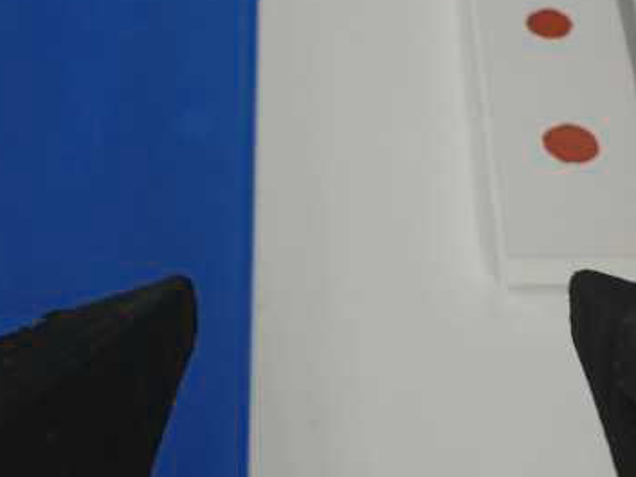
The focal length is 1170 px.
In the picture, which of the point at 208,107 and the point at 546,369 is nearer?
the point at 546,369

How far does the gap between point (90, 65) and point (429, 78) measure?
12.8cm

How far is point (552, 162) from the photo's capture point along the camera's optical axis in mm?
390

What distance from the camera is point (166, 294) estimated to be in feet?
0.45

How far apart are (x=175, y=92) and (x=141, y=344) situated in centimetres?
32.0

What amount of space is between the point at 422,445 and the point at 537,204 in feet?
0.30

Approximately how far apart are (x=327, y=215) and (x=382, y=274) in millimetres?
32

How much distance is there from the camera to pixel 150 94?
0.44 metres

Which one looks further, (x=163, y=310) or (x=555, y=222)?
(x=555, y=222)

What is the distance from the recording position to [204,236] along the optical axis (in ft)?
1.31

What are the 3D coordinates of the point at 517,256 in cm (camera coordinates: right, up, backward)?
(6.3, -0.6, -36.8)

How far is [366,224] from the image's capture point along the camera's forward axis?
394 mm

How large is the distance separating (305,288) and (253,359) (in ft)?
0.10

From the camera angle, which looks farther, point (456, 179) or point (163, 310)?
point (456, 179)

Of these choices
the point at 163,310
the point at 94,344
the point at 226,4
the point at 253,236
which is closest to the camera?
the point at 94,344

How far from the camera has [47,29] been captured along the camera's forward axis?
1.515 feet

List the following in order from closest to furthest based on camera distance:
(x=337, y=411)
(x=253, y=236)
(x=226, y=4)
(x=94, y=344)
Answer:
(x=94, y=344) < (x=337, y=411) < (x=253, y=236) < (x=226, y=4)

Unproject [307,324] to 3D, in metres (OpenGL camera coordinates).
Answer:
(-0.003, -0.027, -0.370)

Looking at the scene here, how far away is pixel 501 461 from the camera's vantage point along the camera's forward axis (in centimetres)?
33.7

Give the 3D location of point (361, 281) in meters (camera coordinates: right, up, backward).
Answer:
(0.014, -0.014, -0.379)

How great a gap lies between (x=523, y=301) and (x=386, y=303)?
1.72 inches

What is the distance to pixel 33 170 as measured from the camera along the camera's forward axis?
418 mm

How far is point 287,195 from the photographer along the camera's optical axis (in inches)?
15.90
